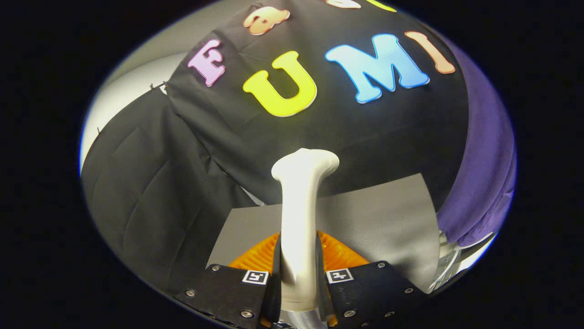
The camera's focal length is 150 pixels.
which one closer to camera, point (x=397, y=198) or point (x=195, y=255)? Point (x=397, y=198)
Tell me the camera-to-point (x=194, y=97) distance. ~65.9 cm
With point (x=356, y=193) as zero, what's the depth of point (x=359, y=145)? ~40.4 cm
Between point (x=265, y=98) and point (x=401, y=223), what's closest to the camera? Point (x=401, y=223)
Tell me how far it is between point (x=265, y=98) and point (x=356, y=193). ~66.5 cm
